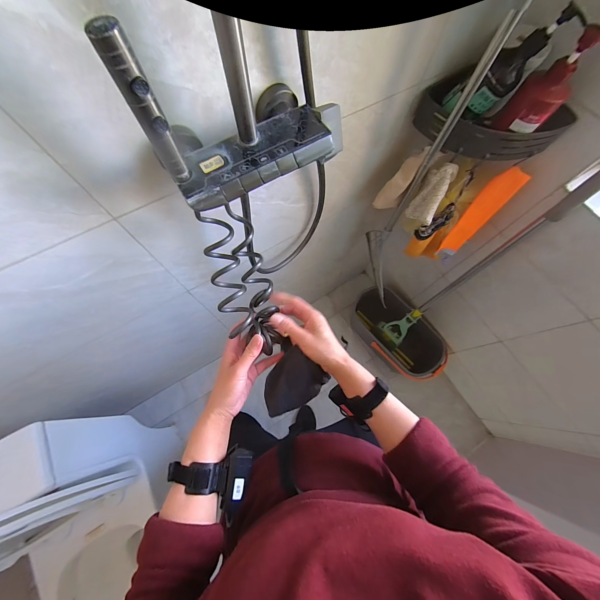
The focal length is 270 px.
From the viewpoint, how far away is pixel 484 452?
1261 millimetres

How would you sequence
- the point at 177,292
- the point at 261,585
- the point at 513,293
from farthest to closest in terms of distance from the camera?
the point at 513,293, the point at 177,292, the point at 261,585

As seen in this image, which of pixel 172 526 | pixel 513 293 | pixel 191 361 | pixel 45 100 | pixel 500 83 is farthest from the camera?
pixel 191 361

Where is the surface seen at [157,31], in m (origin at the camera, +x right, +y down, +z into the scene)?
(-0.137, -0.258, 0.247)

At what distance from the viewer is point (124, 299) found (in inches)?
22.15

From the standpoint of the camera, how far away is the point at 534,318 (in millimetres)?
790

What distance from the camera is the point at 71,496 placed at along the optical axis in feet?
2.099

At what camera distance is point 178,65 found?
27.8cm

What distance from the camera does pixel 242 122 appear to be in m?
0.310

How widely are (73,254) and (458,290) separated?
3.472 feet

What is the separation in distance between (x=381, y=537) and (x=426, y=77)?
68.7cm

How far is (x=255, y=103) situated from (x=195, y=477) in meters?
0.501

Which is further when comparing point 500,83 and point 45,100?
point 500,83

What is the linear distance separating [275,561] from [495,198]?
787 millimetres

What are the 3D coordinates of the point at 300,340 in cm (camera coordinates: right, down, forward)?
(-0.1, 6.1, 41.1)

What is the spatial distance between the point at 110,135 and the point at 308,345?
0.363 meters

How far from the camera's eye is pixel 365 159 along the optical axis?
0.611 metres

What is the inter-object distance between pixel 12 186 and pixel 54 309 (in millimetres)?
281

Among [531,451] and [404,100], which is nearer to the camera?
[404,100]

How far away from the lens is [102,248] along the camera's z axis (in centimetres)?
41.9

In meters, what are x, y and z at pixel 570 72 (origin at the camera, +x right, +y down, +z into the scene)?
(0.425, -0.358, 0.422)

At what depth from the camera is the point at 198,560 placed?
1.019ft

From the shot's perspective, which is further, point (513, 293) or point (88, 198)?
point (513, 293)
